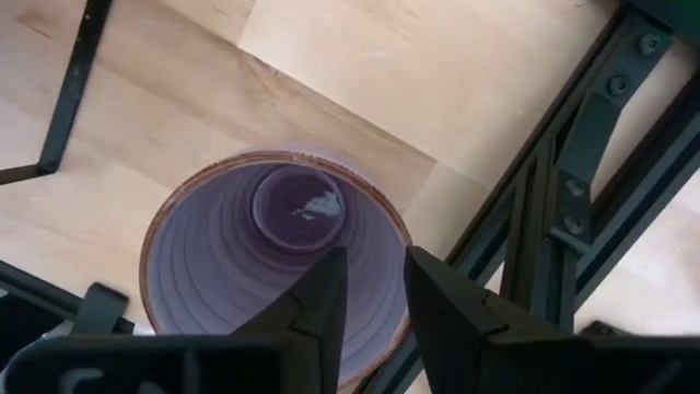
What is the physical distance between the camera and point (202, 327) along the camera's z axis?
0.422 feet

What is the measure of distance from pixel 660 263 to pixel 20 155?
39.0 centimetres

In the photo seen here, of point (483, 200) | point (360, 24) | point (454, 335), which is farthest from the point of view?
point (483, 200)

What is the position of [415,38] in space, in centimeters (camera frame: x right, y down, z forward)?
(3.4, -8.4, 18.4)

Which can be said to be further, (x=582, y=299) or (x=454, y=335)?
(x=582, y=299)

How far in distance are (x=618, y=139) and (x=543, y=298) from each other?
119 millimetres

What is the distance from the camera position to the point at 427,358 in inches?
3.43

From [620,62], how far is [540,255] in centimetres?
10.0

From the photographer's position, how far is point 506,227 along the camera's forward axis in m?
0.19

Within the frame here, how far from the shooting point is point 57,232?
22.4cm

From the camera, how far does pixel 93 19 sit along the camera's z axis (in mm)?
189

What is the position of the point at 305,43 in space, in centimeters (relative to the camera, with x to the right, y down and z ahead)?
(-2.3, -8.3, 18.8)

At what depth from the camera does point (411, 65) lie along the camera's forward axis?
0.617 feet

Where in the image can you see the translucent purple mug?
(273, 252)

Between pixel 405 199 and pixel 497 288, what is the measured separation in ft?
0.25

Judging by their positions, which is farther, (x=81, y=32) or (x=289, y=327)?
(x=81, y=32)

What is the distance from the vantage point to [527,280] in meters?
0.14

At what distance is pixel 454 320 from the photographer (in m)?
0.07
